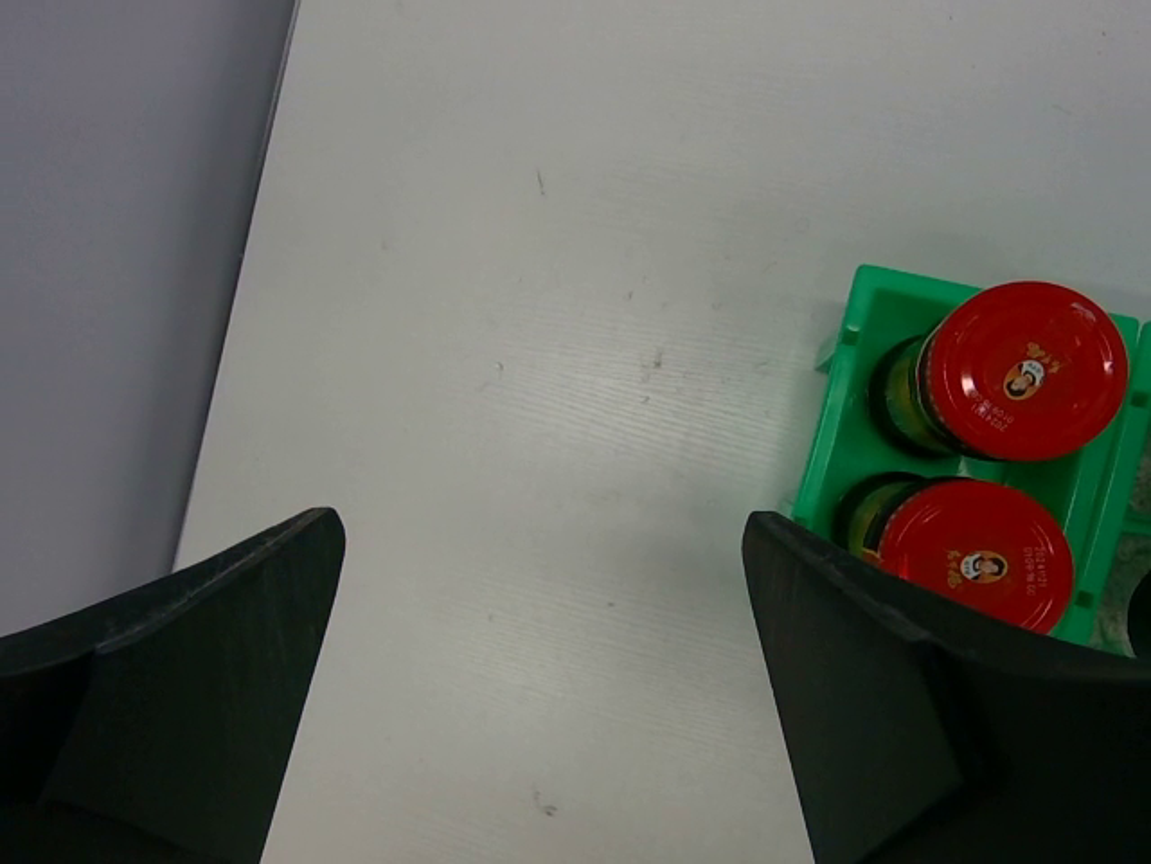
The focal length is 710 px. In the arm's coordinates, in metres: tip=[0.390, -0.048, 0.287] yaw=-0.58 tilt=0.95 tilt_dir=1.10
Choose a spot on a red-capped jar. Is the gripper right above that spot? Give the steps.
Red-capped jar: at (1017, 378)
Going straight down, the gripper lands at: (631, 500)
Error right in the picture ≈ 0.150 m
Error up in the picture ≈ 0.048 m
Picture right, in the arm's axes = (cos(yaw), sin(yaw)) = (cos(-0.58), sin(-0.58)) = (0.836, -0.548)
Picture up, in the arm's axes = (-sin(yaw), cos(yaw)) = (0.548, 0.836)
Move = error right * picture right + error up * picture up = 0.150 * (0.836, -0.548) + 0.048 * (0.548, 0.836) = (0.152, -0.042) m
Goal = tip + move = (0.390, -0.048) + (0.152, -0.042) = (0.542, -0.090) m
Length of the move = sqrt(0.152^2 + (-0.042)^2) = 0.158 m
Lined up (within 0.02 m)? 0.158 >= 0.02, so no
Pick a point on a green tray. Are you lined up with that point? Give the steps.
Green tray: at (892, 306)
Going straight down, the gripper lands at: (631, 500)
Error right in the picture ≈ 0.127 m
Error up in the picture ≈ 0.093 m
Picture right, in the arm's axes = (cos(yaw), sin(yaw)) = (cos(-0.58), sin(-0.58)) = (0.836, -0.548)
Picture up, in the arm's axes = (-sin(yaw), cos(yaw)) = (0.548, 0.836)
Move = error right * picture right + error up * picture up = 0.127 * (0.836, -0.548) + 0.093 * (0.548, 0.836) = (0.157, 0.008) m
Goal = tip + move = (0.390, -0.048) + (0.157, 0.008) = (0.547, -0.040) m
Length of the move = sqrt(0.157^2 + 0.008^2) = 0.157 m
Lined up (within 0.02 m)? 0.157 >= 0.02, so no
